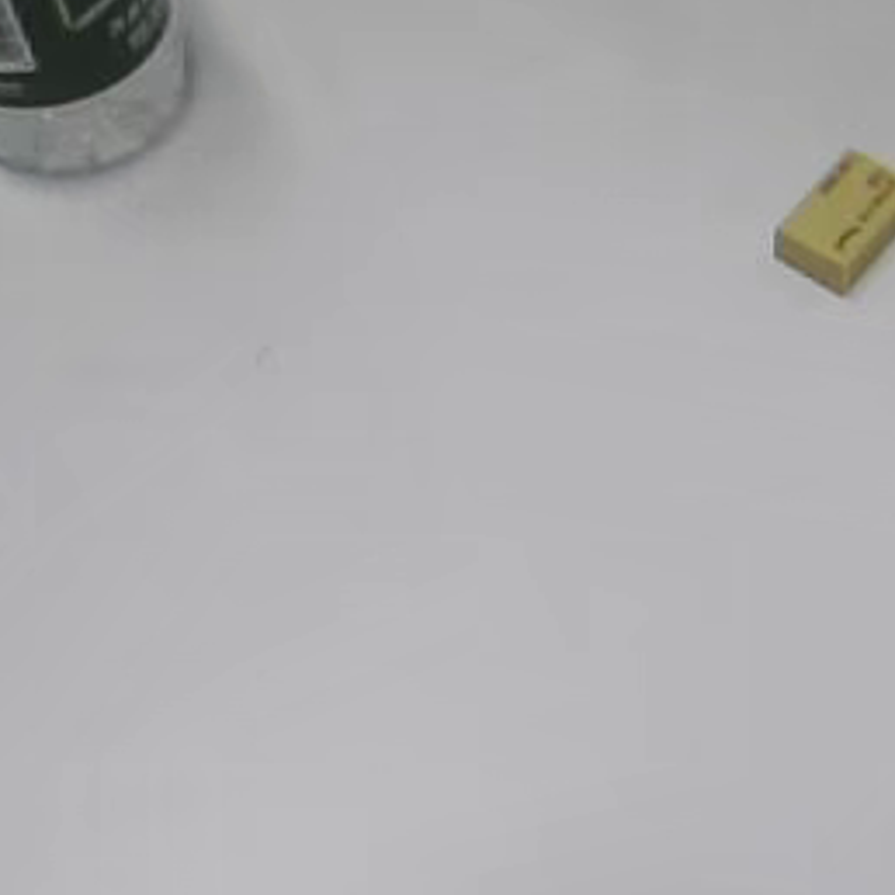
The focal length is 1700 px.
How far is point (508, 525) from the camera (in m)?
0.373
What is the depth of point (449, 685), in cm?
35.5
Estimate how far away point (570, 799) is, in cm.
34.4
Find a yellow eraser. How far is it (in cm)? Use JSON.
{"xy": [858, 206], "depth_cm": 40.3}
